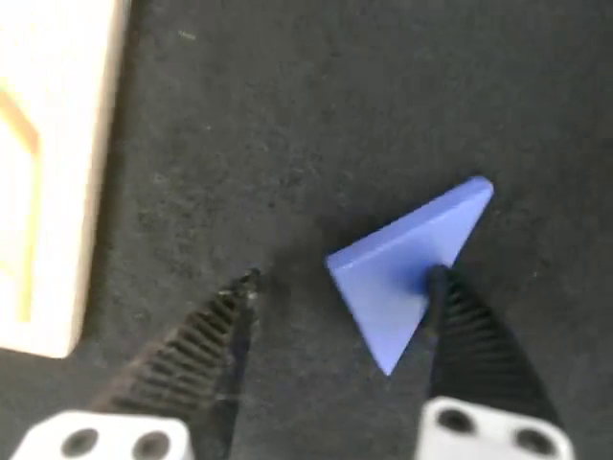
What's the as-the-crow-flies distance from the wooden tray at x=67, y=192 to the blue triangle at x=402, y=264 (centimeters)?
8.9 centimetres.
From the camera, how far is the blue triangle at x=402, y=264 (centimeters)?
11.9 centimetres.
camera to the wooden tray at x=67, y=192 distance pls
Report lengths in centimeters.
11.1 centimetres.
Is point x=537, y=75 at less than 5 centimetres from the camera? (Y/N)
N.
Estimate, in the real 3D scene, the distance from point x=537, y=75 to point x=127, y=214. Report lengths in centimeters.
10.8 centimetres.
what is distance of point x=127, y=214 to the camera
Report lengths in centimeters.
11.8 centimetres.
What's the depth of point x=158, y=223 in this frame (centimeters)?
11.9 centimetres.
